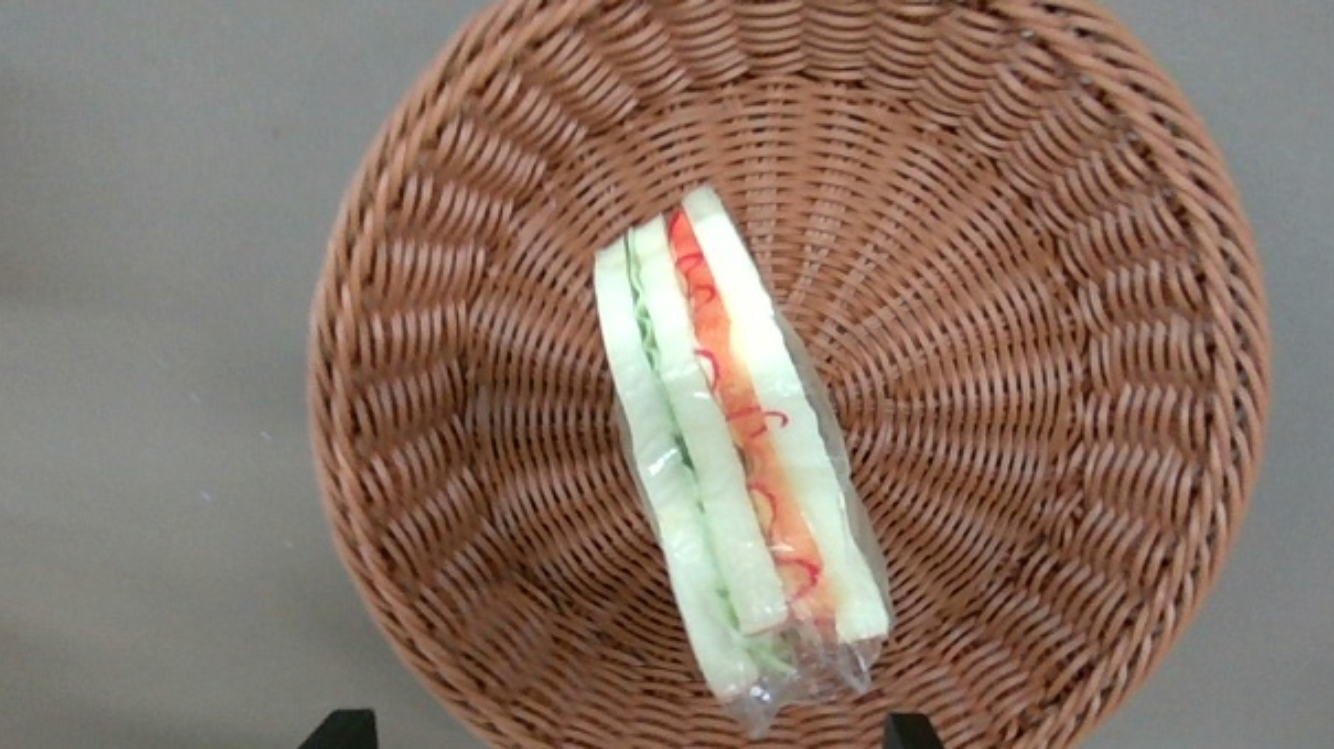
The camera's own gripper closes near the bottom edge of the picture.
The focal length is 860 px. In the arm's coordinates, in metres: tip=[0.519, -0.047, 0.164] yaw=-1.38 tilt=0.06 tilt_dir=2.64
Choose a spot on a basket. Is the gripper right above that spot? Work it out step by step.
Basket: at (960, 331)
Where the gripper would land: (681, 498)
Gap right in the image ≈ 0.097 m
Gap up in the image ≈ 0.064 m
Image right, in the arm's axes = (cos(yaw), sin(yaw)) = (cos(-1.38), sin(-1.38)) = (0.190, -0.982)
Image up, in the arm's axes = (-sin(yaw), cos(yaw)) = (0.982, 0.190)
Move = gap right × image right + gap up × image up = 0.097 × (0.190, -0.982) + 0.064 × (0.982, 0.190) = (0.081, -0.083) m
Target = tip + move = (0.519, -0.047) + (0.081, -0.083) = (0.600, -0.130) m
Distance to move = √(0.081² + (-0.083)²) = 0.116 m
Lined up (within 0.02 m)? 0.116 ≥ 0.02, so no
